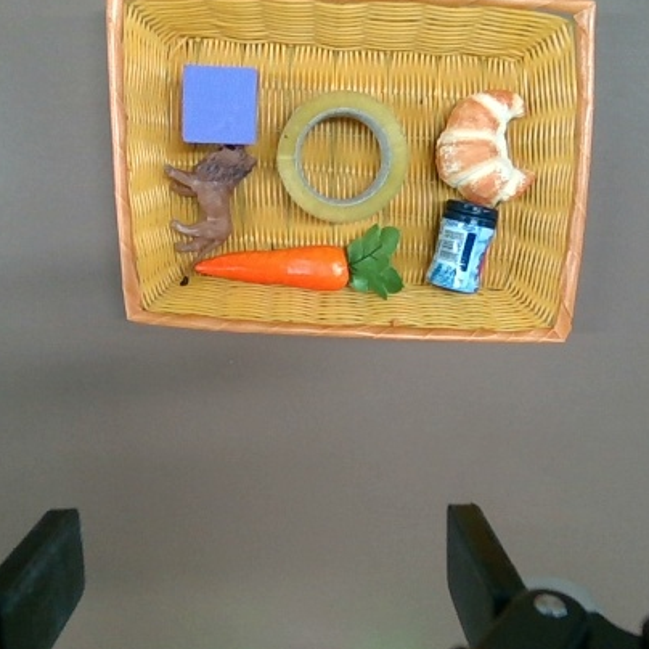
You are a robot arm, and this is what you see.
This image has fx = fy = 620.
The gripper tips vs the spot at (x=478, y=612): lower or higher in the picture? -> higher
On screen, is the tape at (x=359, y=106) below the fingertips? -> no
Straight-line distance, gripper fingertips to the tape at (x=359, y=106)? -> 0.436 metres
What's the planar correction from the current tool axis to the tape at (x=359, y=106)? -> 0.059 metres to the right, 0.174 metres up
